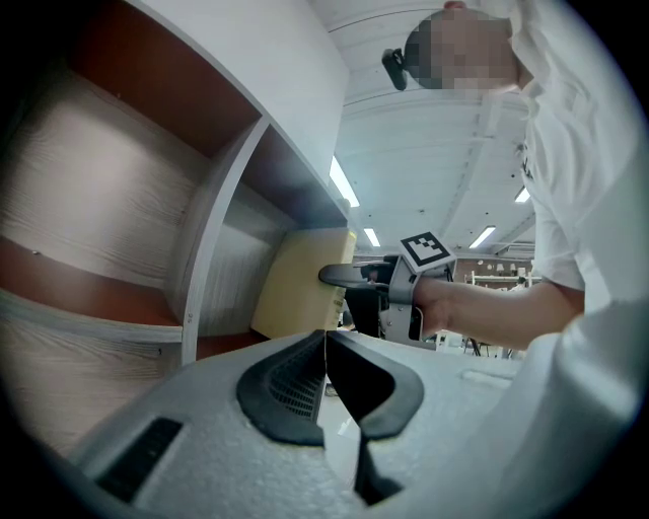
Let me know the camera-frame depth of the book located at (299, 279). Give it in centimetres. Depth: 27.0 centimetres.
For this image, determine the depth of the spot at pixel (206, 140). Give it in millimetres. The depth is 143 millimetres.
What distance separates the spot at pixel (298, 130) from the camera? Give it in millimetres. 356 millimetres.
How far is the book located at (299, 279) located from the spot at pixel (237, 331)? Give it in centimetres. The distance is about 15.2 centimetres.
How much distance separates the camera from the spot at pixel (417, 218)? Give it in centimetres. Around 307.8 centimetres.
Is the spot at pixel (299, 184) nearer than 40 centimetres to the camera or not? Yep
